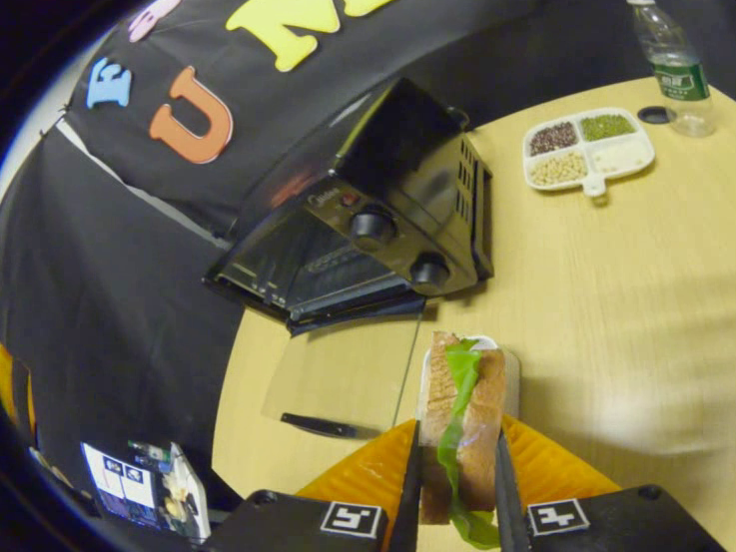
Measured point to point, the surface at (627, 264) and the black electric oven at pixel (383, 219) are 19.8 cm apart.
Measured point to point, the surface at (581, 307) and the surface at (706, 409) are 13.9 cm apart.
Measured point to point, the surface at (605, 471) and the surface at (385, 366) are 25.3 cm apart.
